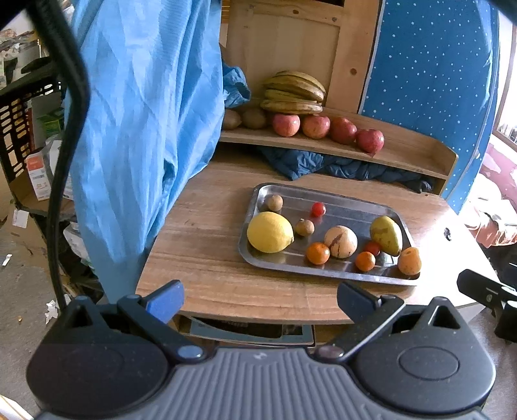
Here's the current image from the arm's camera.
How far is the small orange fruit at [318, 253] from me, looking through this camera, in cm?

Around 32.4 cm.

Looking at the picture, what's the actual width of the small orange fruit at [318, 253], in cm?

Around 3.3 cm.

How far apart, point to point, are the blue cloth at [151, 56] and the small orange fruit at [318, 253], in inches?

Around 14.3 in.

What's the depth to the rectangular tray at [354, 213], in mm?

Around 441 mm.

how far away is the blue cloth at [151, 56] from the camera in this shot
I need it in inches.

Around 9.4 in.

